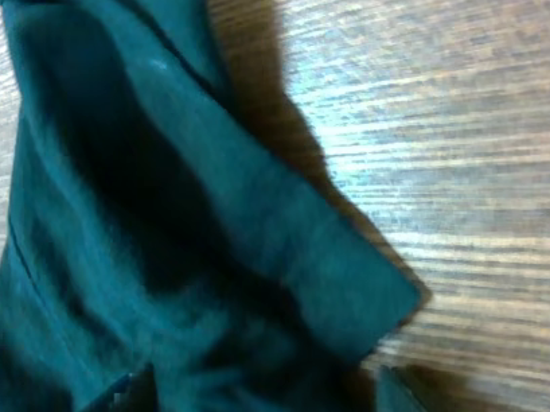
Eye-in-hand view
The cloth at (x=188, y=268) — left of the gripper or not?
yes
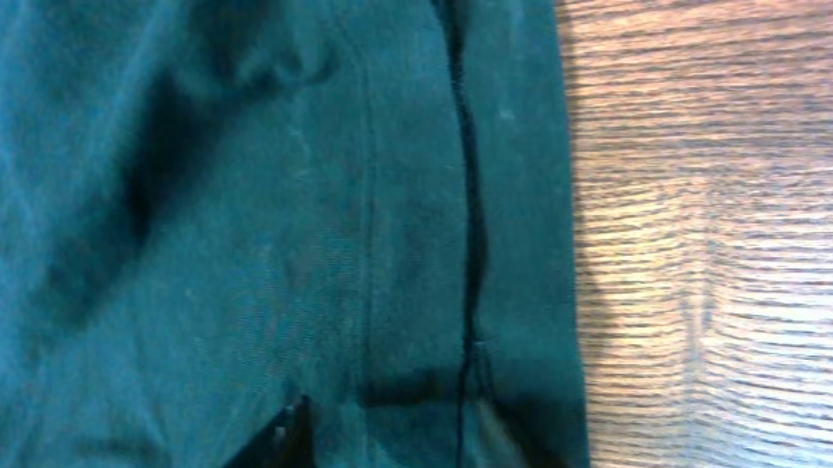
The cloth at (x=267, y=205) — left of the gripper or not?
yes
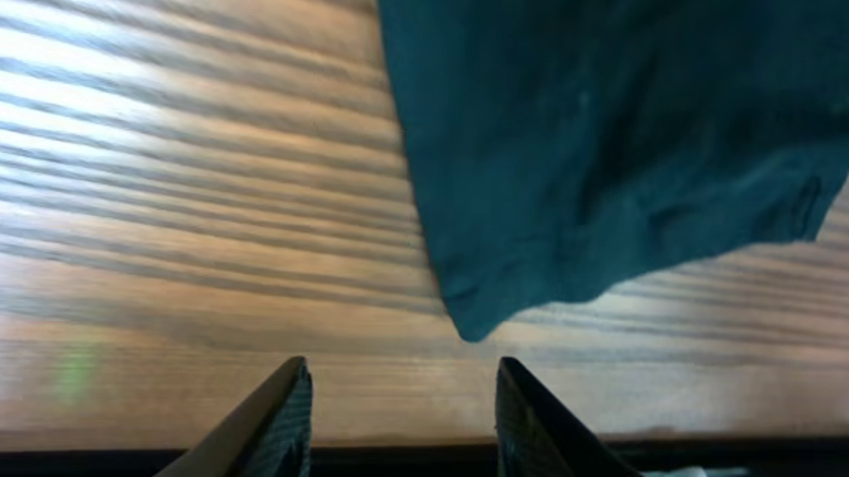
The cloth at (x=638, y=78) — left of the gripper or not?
no
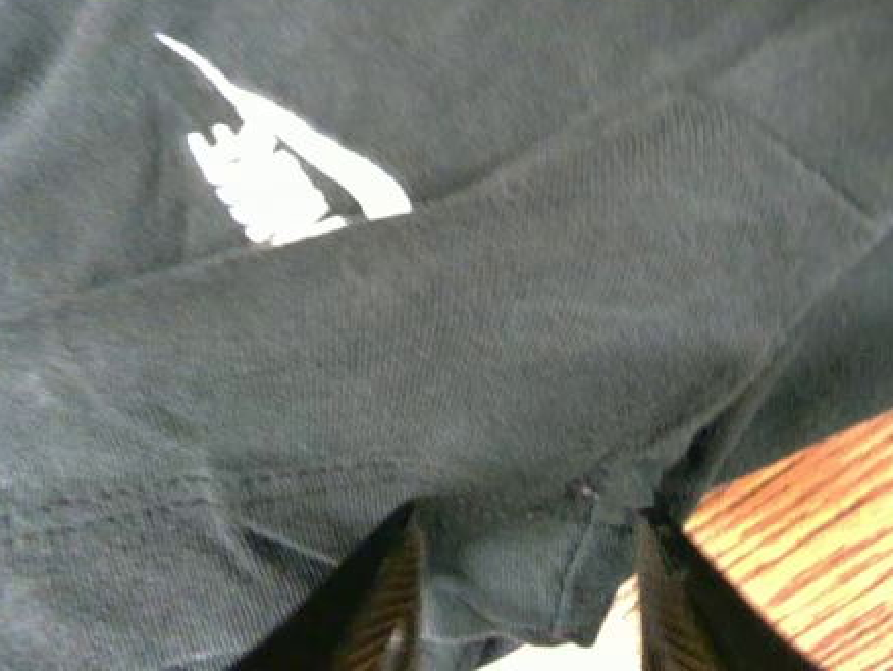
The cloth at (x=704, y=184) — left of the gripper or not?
no
